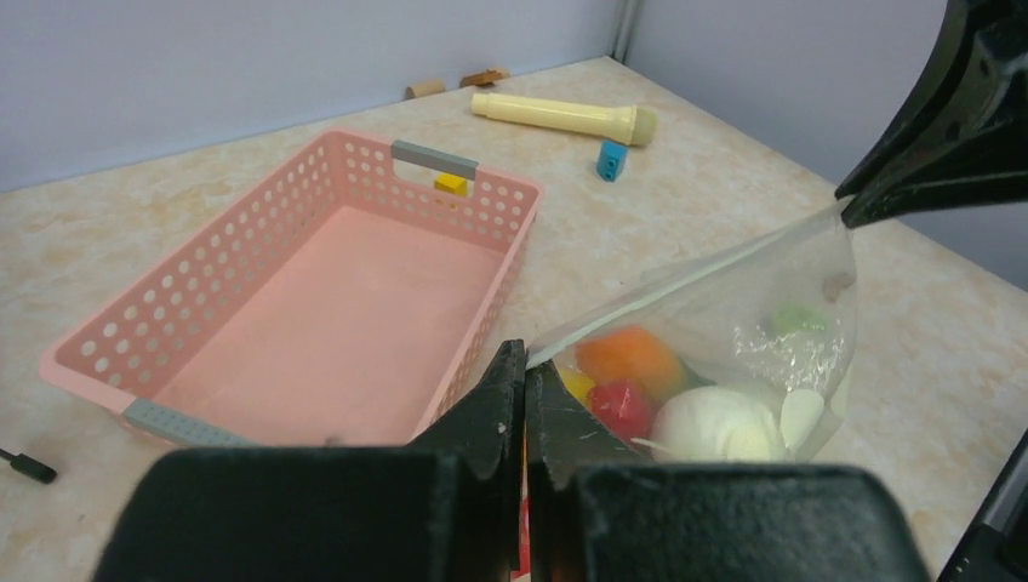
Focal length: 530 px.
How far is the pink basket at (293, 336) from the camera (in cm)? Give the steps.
Actual size ≈ 30.2 cm
Opposite edges: (171, 440), (507, 175)
Apparent size = √((507 − 171)² + (440 − 175)²) = 428 px
Distance = focal length × actual size / apparent size = 530 × 30.2 / 428 = 37.4 cm
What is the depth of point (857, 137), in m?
0.682
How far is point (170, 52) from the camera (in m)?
0.521
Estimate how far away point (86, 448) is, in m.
0.329
